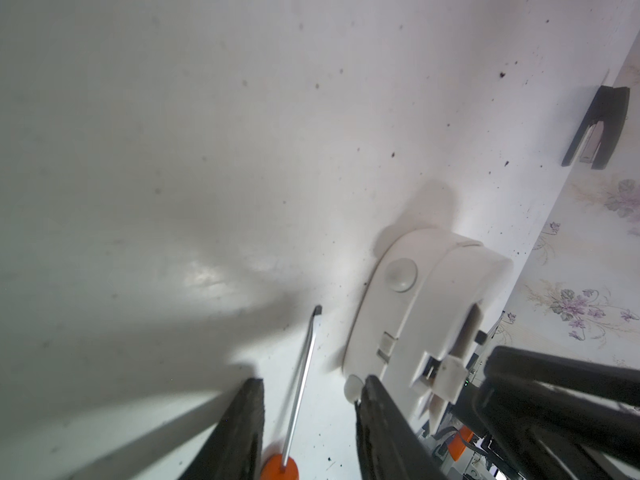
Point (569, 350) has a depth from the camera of 64.5cm.
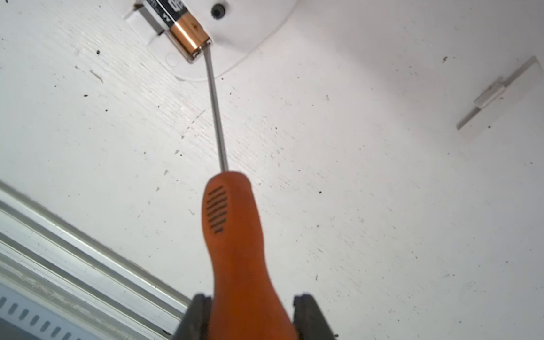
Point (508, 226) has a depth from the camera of 26.3cm.
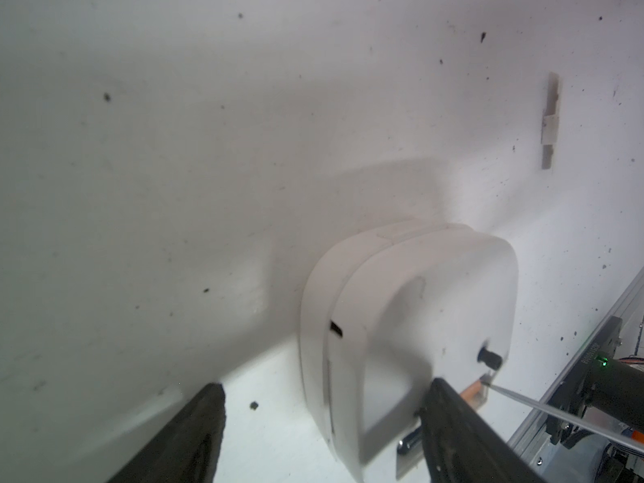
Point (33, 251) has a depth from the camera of 6.4cm.
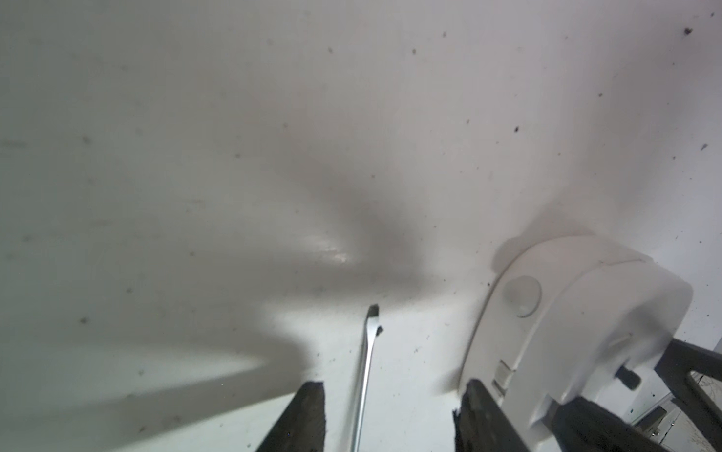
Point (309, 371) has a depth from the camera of 10.3cm.
